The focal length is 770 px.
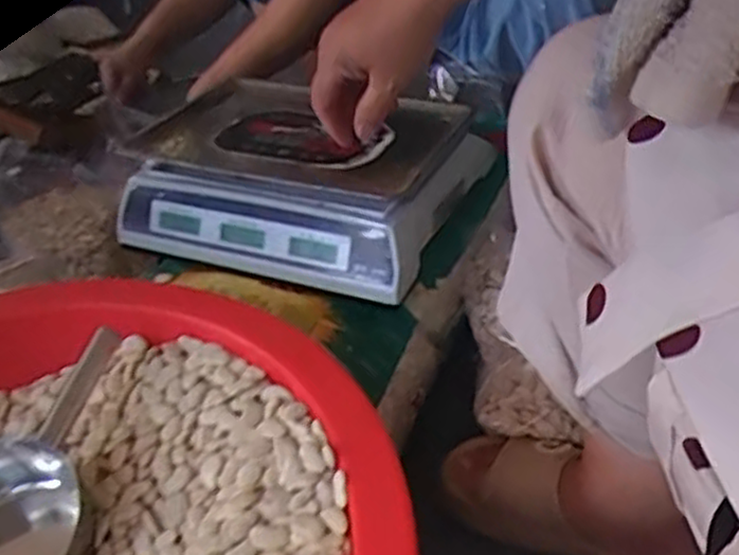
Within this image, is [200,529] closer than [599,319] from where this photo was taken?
No

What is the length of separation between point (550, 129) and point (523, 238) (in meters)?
0.14

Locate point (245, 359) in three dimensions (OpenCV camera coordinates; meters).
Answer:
(-0.099, 0.066, 0.617)

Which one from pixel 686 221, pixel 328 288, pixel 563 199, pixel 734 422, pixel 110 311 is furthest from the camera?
pixel 328 288

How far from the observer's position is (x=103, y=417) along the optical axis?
24.94 inches

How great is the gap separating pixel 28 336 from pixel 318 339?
0.855ft

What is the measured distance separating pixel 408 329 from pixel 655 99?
55.3 centimetres

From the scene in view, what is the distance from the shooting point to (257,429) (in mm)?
557

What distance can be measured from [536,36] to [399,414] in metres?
0.48

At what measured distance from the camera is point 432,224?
794 mm

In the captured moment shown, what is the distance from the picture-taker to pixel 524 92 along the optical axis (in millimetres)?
533

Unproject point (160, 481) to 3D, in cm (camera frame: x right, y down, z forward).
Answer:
(-15.5, 15.1, 57.1)

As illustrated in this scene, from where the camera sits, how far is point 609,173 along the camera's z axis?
49.0 centimetres

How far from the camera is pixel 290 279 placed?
75.7 cm

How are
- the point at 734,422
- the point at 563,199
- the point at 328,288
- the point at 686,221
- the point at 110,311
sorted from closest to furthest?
1. the point at 734,422
2. the point at 686,221
3. the point at 563,199
4. the point at 110,311
5. the point at 328,288

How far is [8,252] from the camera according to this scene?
37.74 inches

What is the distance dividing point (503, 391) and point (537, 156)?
1.060ft

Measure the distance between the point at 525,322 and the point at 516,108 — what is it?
7.06 inches

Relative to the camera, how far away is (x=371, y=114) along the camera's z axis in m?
0.55

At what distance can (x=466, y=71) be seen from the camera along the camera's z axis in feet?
3.93

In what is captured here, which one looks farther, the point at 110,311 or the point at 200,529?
the point at 110,311

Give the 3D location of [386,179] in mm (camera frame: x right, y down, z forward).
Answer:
(17, -93, 731)

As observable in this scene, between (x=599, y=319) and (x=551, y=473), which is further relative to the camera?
(x=551, y=473)
